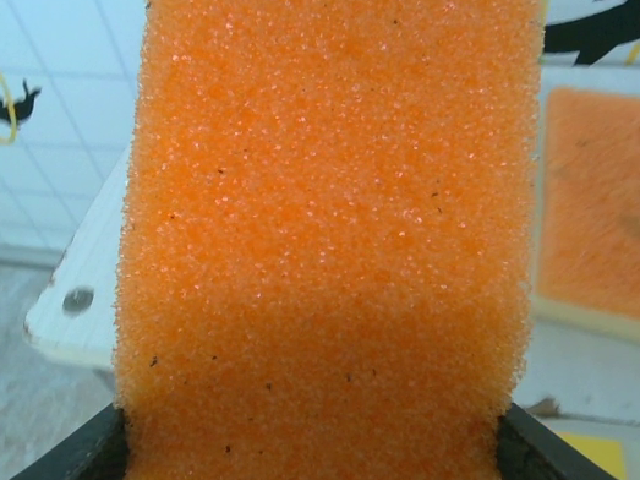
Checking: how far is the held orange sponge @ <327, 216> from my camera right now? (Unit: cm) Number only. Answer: 7.9
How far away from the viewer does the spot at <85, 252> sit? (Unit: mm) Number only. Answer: 199
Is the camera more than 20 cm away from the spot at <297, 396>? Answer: no
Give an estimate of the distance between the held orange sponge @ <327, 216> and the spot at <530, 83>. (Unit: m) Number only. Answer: 0.040
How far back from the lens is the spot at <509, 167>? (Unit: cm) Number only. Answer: 7.9
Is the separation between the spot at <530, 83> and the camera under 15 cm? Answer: yes
